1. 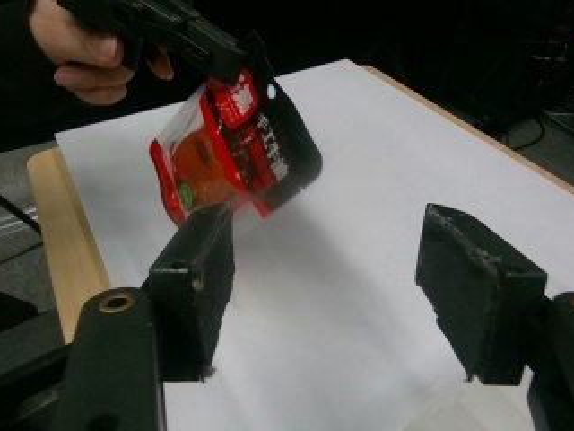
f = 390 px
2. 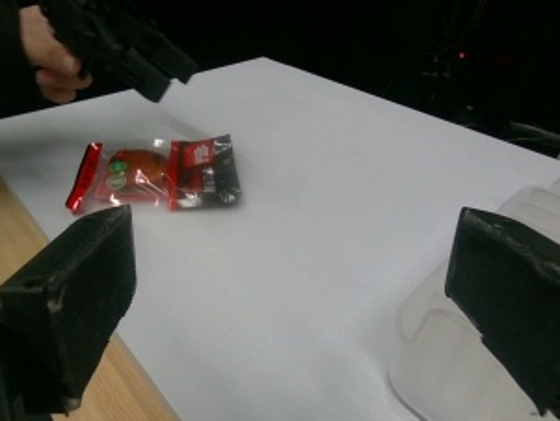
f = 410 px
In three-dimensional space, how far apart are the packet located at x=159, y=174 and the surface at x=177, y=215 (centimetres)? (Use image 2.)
4.8 centimetres
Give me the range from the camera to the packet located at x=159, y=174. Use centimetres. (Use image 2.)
38.0 centimetres
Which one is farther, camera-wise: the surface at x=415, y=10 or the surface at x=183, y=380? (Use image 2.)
the surface at x=415, y=10
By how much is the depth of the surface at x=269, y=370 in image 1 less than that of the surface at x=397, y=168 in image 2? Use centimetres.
15.0 centimetres
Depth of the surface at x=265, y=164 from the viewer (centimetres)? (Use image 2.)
44.4 centimetres
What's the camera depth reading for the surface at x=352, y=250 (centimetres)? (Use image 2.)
34.0 centimetres
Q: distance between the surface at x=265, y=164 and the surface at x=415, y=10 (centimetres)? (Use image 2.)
140.9 centimetres
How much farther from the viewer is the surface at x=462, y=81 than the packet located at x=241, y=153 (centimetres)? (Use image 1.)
133.9 centimetres
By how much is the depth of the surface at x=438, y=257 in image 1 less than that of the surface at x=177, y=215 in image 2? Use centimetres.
27.1 centimetres
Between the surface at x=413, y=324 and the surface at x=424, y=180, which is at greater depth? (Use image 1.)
the surface at x=424, y=180
